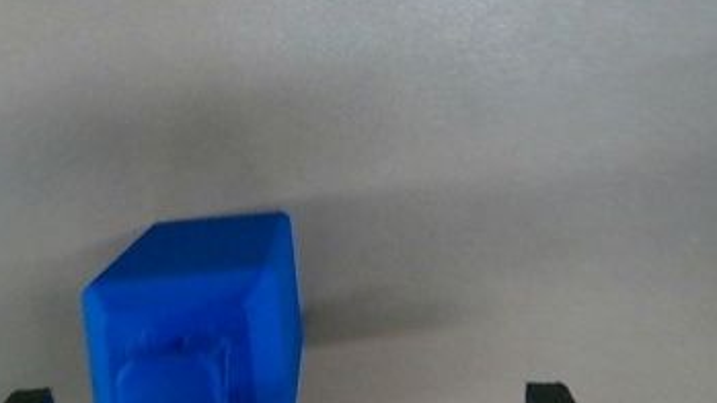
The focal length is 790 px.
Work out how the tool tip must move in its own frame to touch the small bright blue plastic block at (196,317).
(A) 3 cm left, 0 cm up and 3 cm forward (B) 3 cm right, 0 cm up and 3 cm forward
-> A
